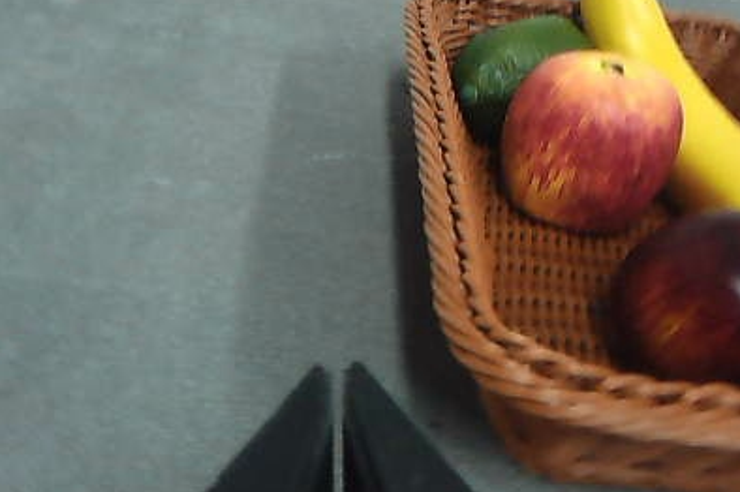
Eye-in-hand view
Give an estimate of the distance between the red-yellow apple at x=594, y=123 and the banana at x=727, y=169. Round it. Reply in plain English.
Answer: distance from the red-yellow apple at x=594, y=123 to the banana at x=727, y=169 is roughly 7 cm
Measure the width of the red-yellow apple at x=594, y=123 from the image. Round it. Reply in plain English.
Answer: The estimated width of the red-yellow apple at x=594, y=123 is 7 cm.
